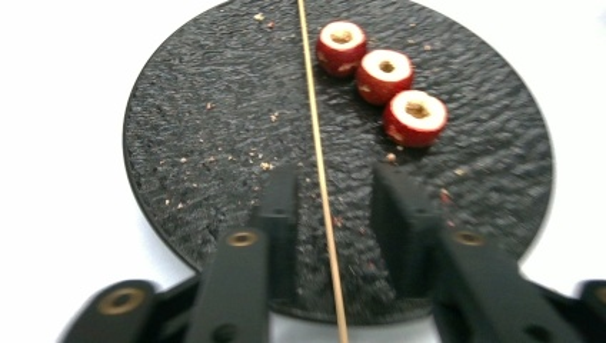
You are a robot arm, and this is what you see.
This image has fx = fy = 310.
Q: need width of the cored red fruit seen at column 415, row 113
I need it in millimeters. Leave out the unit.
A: 30
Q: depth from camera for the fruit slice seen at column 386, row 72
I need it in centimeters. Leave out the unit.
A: 17
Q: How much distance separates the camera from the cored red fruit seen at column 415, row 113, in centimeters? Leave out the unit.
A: 16
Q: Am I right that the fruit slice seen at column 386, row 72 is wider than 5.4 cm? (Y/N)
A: N
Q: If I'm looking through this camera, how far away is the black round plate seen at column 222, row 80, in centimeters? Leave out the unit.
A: 17
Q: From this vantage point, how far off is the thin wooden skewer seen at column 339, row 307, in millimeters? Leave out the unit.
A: 108
